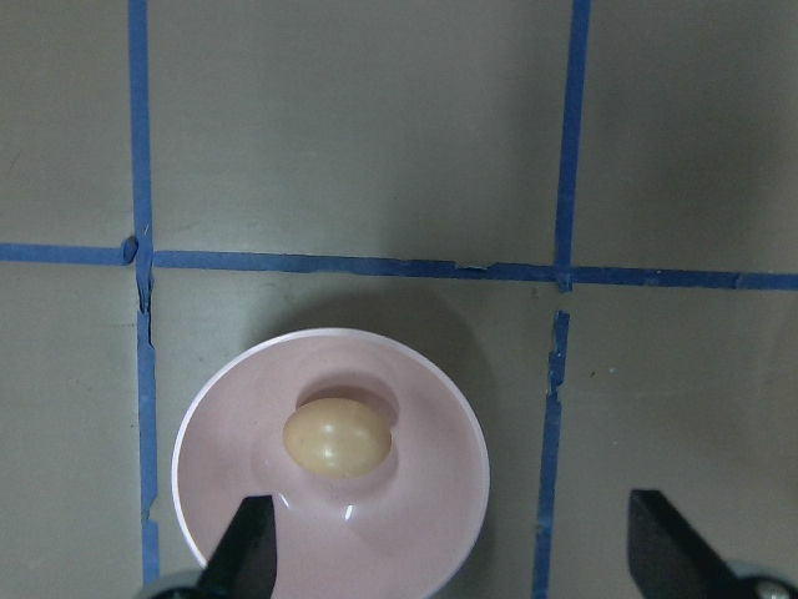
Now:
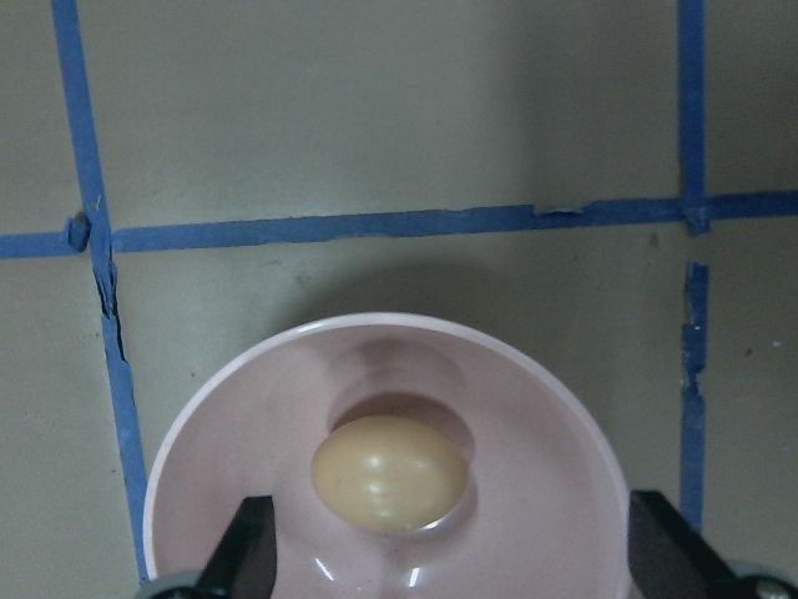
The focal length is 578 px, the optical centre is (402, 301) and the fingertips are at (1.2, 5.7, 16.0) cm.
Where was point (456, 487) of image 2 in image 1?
[383, 451]
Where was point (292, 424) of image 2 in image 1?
[271, 400]
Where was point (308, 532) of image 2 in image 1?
[276, 474]
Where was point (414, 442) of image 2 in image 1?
[357, 418]
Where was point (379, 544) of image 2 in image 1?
[326, 486]
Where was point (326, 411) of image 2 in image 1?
[296, 392]
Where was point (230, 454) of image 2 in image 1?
[228, 417]
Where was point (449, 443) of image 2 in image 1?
[381, 421]
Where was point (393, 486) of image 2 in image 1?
[339, 446]
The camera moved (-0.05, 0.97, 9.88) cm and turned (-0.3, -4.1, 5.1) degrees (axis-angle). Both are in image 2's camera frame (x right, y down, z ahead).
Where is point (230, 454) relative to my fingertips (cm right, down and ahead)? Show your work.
Match in image 1: (228, 417)
Lens distortion: small
Corrected for the turn = (228, 417) rotated by (0.3, 4.1, -5.1) degrees = (283, 425)
Shift in x = 283 − 230 = 53 px
Pixels from centre = 283 − 402 = -119 px
Depth = (focal length × move right − pixels from centre × move ahead) ÷ shift = (578 × (-0.05) − (-119) × 9.88) ÷ 53 = (-28.9 − (-1175.72)) ÷ 53 = 1146.82 ÷ 53 = 21.6 cm
Right of the camera = (x − centre x) × depth ÷ focal length = (230 − 402) × 21.6 ÷ 578 = -6.4 cm
Down from the camera = (y − centre y) × depth ÷ focal length = (454 − 301) × 21.6 ÷ 578 = 5.7 cm
Offset = (right, down, depth) − fingertips = (-6.4, 5.7, 21.6) − (1.2, 5.7, 16.0) = (-7.6, 0.0, 5.6) cm
Would the fingertips close on that exact spot? no
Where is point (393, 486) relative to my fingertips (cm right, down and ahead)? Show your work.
Match in image 1: (339, 446)
Lens distortion: small
Corrected for the turn = (339, 446) rotated by (0.3, 4.1, -5.1) degrees = (394, 445)
Shift in y = 445 − 486 = -41 px
Pixels from centre = 445 − 301 = 144 px
Depth = (focal length × move down − pixels from centre × move ahead) ÷ shift = (578 × 0.97 − 144 × 9.88) ÷ (-41) = (560.66 − 1422.72) ÷ (-41) = -862.06 ÷ (-41) = 21.0 cm
Right of the camera = (x − centre x) × depth ÷ focal length = (393 − 402) × 21.0 ÷ 578 = -0.3 cm
Down from the camera = (y − centre y) × depth ÷ focal length = (486 − 301) × 21.0 ÷ 578 = 6.7 cm
Offset = (right, down, depth) − fingertips = (-0.3, 6.7, 21.0) − (1.2, 5.7, 16.0) = (-1.5, 1.0, 5.0) cm
Would the fingertips close on that exact spot? no
